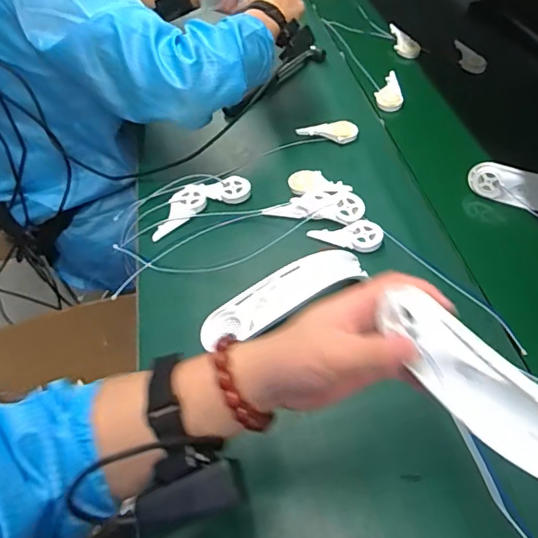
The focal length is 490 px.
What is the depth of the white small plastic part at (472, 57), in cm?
94.4
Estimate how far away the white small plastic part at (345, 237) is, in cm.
62.5
